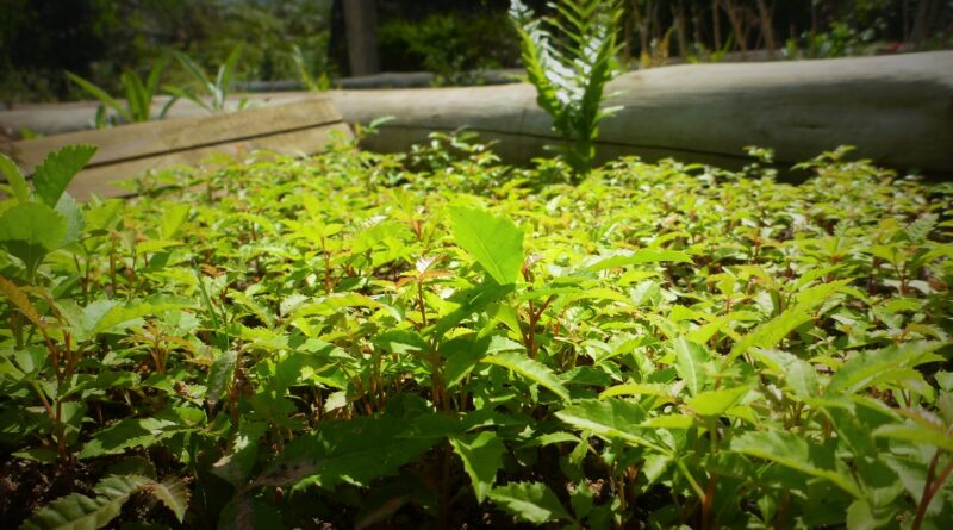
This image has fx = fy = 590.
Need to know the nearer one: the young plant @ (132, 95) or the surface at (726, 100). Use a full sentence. Comparing the young plant @ (132, 95) and the surface at (726, 100), the smaller distance from the camera belongs to the surface at (726, 100).
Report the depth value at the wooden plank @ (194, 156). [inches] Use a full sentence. From the viewpoint of this photo, the wooden plank @ (194, 156) is 44.3 inches away.
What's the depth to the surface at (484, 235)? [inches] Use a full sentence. The camera sees the surface at (484, 235) at a depth of 17.9 inches.
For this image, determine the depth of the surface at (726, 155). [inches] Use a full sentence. The camera sees the surface at (726, 155) at a depth of 41.3 inches.
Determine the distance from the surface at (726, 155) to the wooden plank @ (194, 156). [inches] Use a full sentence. A string stretched from the surface at (726, 155) to the wooden plank @ (194, 156) would measure 38.5 inches.
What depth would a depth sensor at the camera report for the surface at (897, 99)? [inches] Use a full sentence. Relative to the camera, the surface at (897, 99) sits at a depth of 36.1 inches.
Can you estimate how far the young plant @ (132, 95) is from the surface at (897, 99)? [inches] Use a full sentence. The distance from the surface at (897, 99) to the young plant @ (132, 95) is 60.4 inches.
